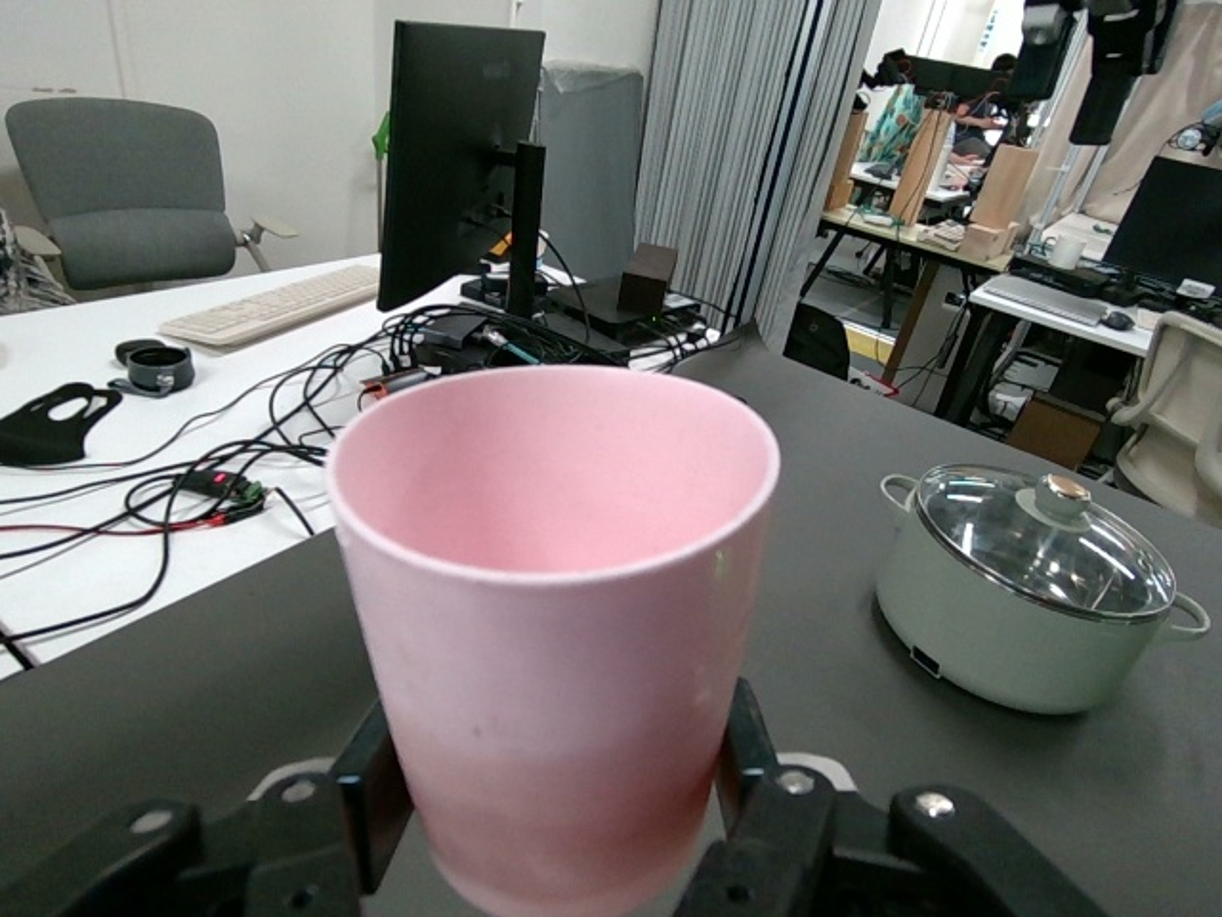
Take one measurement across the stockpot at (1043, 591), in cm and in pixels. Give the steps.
True size ≈ 21.9 cm
Edge pixels: (1039, 711), (1048, 477)
Apparent size = √((1048 - 1039)² + (711 - 477)²) = 234 px
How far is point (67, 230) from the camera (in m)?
1.680
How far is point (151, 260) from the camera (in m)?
1.815
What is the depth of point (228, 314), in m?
1.119
